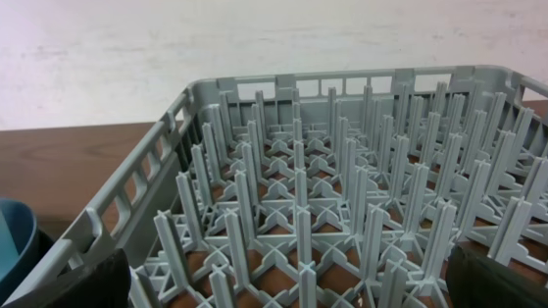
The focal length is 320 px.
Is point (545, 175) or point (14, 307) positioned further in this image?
point (545, 175)

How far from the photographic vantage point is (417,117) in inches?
17.49

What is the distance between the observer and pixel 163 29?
1.800ft

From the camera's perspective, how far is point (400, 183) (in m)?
0.350

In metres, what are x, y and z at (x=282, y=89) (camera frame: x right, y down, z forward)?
(0.015, -0.102, 0.508)

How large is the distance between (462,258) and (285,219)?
26.7 centimetres

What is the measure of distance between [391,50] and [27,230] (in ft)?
1.867

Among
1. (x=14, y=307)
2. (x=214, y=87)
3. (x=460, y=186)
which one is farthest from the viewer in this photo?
(x=214, y=87)

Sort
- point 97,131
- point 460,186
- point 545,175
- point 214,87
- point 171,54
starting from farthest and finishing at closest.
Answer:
1. point 97,131
2. point 171,54
3. point 214,87
4. point 460,186
5. point 545,175

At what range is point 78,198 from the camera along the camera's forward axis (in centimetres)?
42.7

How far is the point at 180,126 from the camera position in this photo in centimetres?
43.1

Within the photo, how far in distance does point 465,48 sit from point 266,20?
35.1 cm

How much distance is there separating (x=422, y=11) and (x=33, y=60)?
680 mm

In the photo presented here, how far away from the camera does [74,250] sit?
21.7cm

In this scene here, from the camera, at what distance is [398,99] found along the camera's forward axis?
0.489m

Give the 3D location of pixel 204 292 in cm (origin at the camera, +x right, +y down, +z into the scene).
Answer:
(-6.0, 12.1, 27.7)

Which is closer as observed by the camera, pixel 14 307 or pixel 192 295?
pixel 14 307

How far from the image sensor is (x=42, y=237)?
33.3cm

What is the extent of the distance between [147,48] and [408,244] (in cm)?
51.5

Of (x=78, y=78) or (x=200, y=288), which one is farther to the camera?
(x=78, y=78)

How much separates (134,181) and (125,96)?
1.136 ft

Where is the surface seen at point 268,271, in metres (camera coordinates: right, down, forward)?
(-0.005, 0.109, 0.294)

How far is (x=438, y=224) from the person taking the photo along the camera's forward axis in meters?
0.234
